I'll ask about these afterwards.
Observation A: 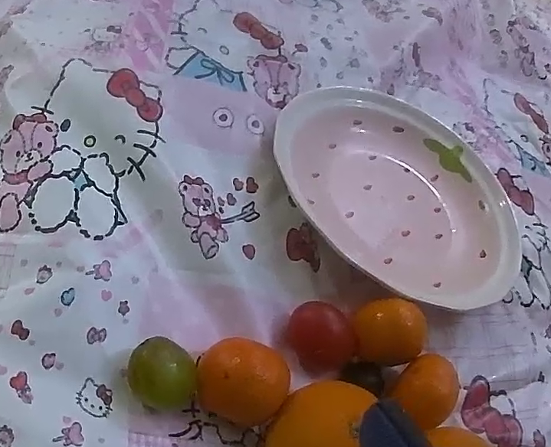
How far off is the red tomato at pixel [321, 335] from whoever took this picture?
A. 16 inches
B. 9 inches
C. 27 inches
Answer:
B
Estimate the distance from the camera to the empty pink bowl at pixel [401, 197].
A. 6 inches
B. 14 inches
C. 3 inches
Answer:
B
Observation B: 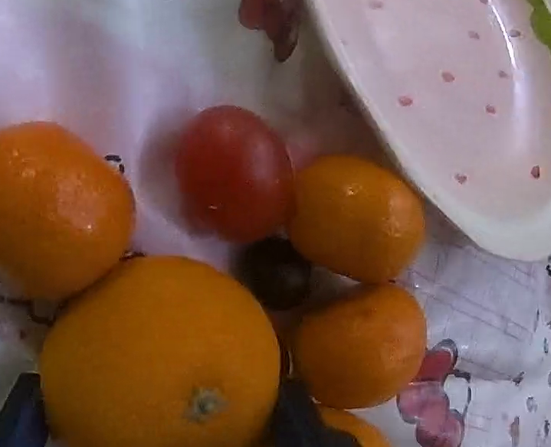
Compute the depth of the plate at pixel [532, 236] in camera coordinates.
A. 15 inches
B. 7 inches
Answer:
B
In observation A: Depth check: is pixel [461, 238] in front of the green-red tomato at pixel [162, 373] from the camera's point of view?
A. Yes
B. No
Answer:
B
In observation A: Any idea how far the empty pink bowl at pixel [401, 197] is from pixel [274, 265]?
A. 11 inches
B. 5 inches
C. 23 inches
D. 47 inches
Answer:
B
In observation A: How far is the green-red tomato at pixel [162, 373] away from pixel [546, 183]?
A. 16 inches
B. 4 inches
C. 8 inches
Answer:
A
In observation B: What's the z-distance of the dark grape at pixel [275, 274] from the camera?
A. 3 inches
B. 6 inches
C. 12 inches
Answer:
B
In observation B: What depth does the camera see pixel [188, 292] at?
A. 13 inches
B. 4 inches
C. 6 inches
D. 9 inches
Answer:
B
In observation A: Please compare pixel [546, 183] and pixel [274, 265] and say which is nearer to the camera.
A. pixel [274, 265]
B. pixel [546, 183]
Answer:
A
